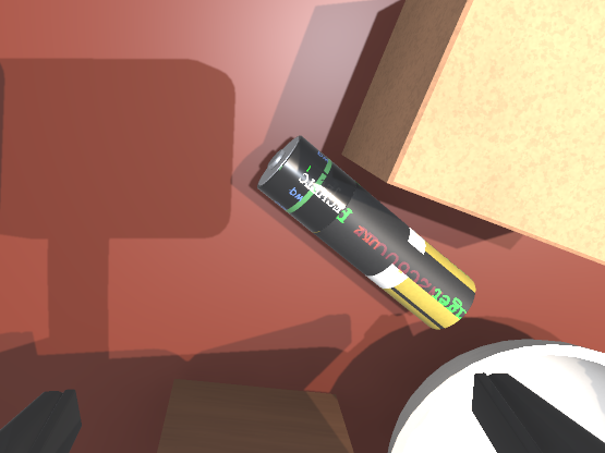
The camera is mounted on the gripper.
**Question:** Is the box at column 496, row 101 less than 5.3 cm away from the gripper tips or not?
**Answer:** no

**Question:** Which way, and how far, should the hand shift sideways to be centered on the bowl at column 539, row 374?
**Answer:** right: 8.4 cm

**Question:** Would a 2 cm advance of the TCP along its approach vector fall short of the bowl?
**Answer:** yes

